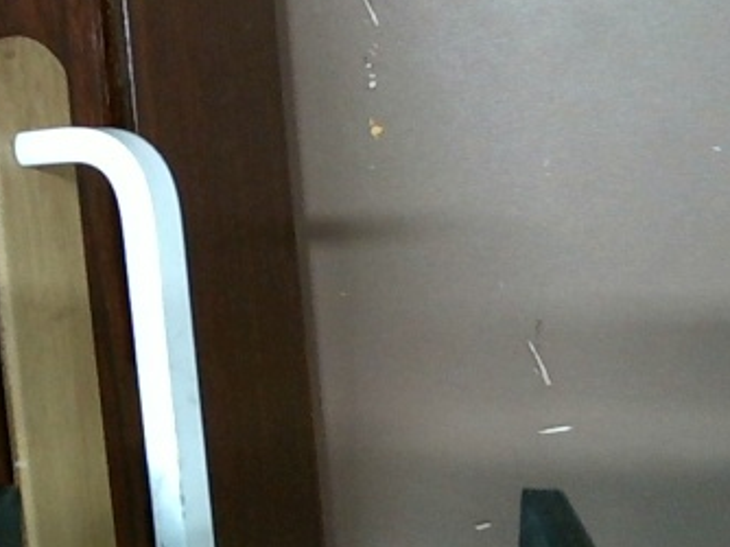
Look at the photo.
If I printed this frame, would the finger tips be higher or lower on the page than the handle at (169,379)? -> lower
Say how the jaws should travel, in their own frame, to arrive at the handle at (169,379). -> left 21 millimetres / up 23 millimetres / forward 9 millimetres
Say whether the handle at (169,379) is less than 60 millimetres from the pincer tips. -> yes
